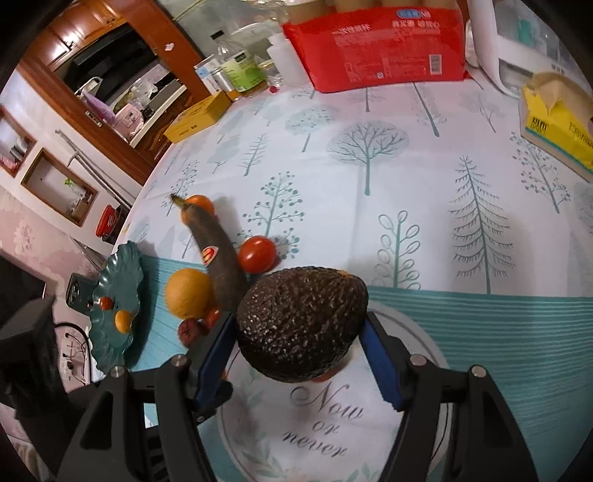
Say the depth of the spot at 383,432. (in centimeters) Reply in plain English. It's 12 cm away.
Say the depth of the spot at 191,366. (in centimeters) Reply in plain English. It's 7 cm away.
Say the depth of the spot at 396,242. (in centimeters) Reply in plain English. It's 18 cm away.
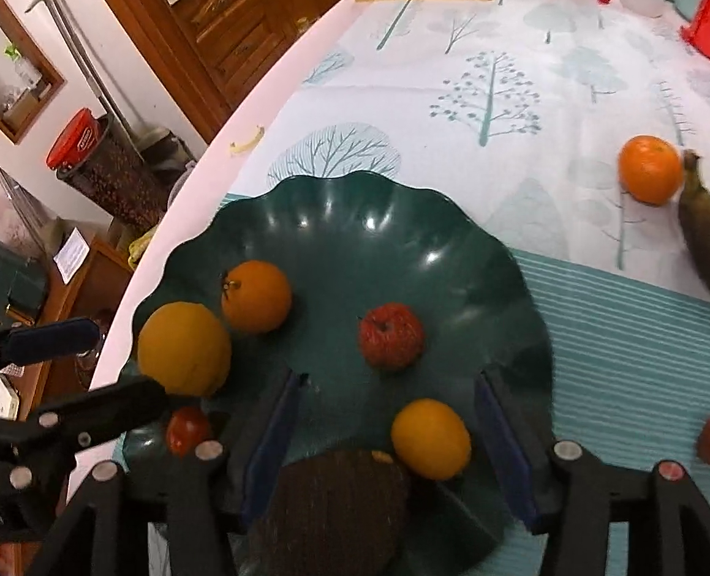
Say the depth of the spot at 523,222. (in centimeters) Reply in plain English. It's 20 cm away.
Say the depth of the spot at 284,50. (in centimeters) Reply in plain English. It's 130 cm away.
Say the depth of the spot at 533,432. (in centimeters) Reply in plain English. It's 8 cm away.
